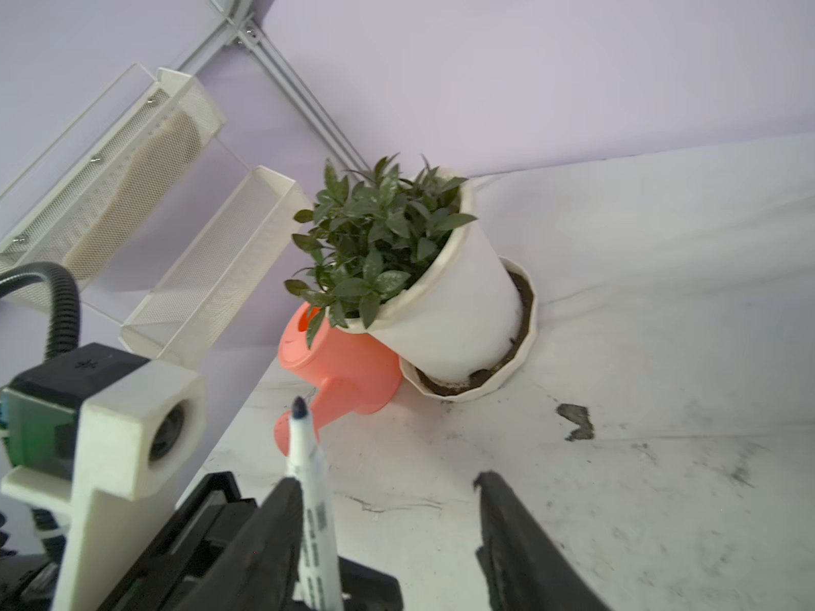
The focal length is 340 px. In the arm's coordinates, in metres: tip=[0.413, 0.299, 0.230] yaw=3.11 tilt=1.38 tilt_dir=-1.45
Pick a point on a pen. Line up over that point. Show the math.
Pen: pixel (312, 508)
Spot straight below the gripper: below the picture
Offset right in the picture: about -0.029 m
Offset up in the picture: about 0.001 m
Picture right, in the arm's axes = (cos(yaw), sin(yaw)) = (cos(3.11), sin(3.11)) = (-1.000, 0.032)
Picture up, in the arm's axes = (-sin(yaw), cos(yaw)) = (-0.032, -1.000)
Move = offset right * picture right + offset up * picture up = -0.029 * (-1.000, 0.032) + 0.001 * (-0.032, -1.000) = (0.029, -0.002) m
Target = tip + move = (0.413, 0.299) + (0.029, -0.002) = (0.442, 0.297) m
Length of the move = sqrt(0.029^2 + (-0.002)^2) = 0.029 m
Already lined up (within 0.02 m)? 0.029 >= 0.02, so no
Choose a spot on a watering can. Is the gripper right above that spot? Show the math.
Watering can: pixel (342, 364)
Spot straight below the gripper: below the picture
Offset right in the picture: about -0.147 m
Offset up in the picture: about 0.190 m
Picture right, in the arm's axes = (cos(yaw), sin(yaw)) = (cos(3.11), sin(3.11)) = (-1.000, 0.032)
Picture up, in the arm's axes = (-sin(yaw), cos(yaw)) = (-0.032, -1.000)
Move = offset right * picture right + offset up * picture up = -0.147 * (-1.000, 0.032) + 0.190 * (-0.032, -1.000) = (0.141, -0.195) m
Target = tip + move = (0.413, 0.299) + (0.141, -0.195) = (0.554, 0.104) m
Length of the move = sqrt(0.141^2 + (-0.195)^2) = 0.241 m
Lined up (within 0.02 m)? 0.241 >= 0.02, so no
